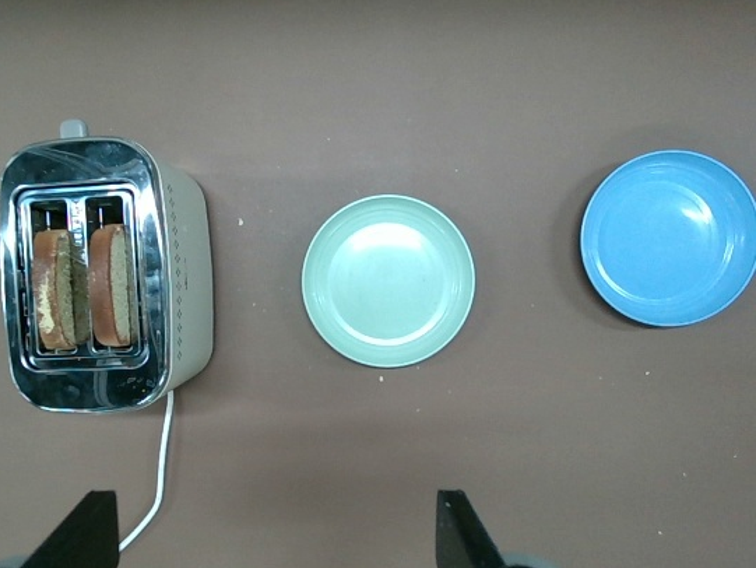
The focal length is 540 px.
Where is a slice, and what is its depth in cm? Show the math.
Position in the image: (108, 249)
Edge pixels: (110, 225), (110, 346)
Size in pixels = 346 - 225 = 121 px
Physical size ≈ 10.1 cm
Depth = focal length * physical size / size in pixels = 540 * 10.1 / 121 = 45.1 cm
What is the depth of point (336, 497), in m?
0.661
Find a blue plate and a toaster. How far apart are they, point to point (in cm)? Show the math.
Blue plate: pixel (670, 220), depth ≈ 61.5 cm
Toaster: pixel (80, 182), depth ≈ 47.7 cm
Gap across the image ≈ 61.5 cm
Depth gap = 61.5 - 47.7 = 13.8 cm
Total distance = sqrt(gap across the image^2 + depth gap^2) = sqrt(61.5^2 + 13.8^2) = 63.0 cm
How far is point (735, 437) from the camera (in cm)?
62.9
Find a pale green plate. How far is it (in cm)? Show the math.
Position in the image: (387, 269)
Edge pixels: (328, 342), (449, 220)
Size in pixels = sqrt((449 - 328)^2 + (342 - 220)^2) = 172 px
Physical size ≈ 19.8 cm
Depth = focal length * physical size / size in pixels = 540 * 19.8 / 172 = 62.2 cm
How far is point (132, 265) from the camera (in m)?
0.474
